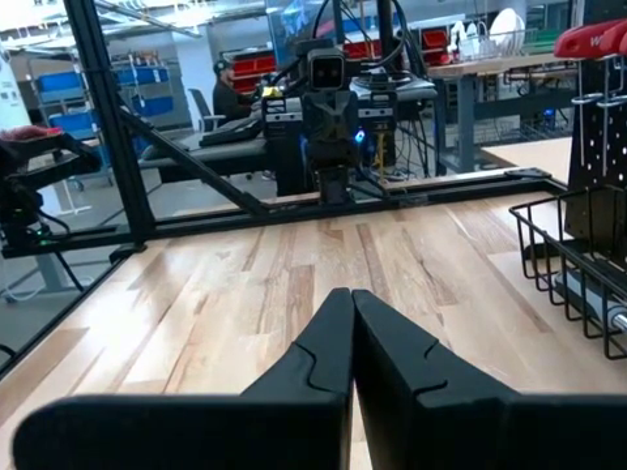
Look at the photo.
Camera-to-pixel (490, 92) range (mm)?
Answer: Approximately 2713 mm.
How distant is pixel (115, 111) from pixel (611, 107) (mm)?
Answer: Roughly 688 mm in a straight line.
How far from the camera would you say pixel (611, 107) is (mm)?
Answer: The depth is 404 mm.
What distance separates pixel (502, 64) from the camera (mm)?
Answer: Close to 2326 mm.
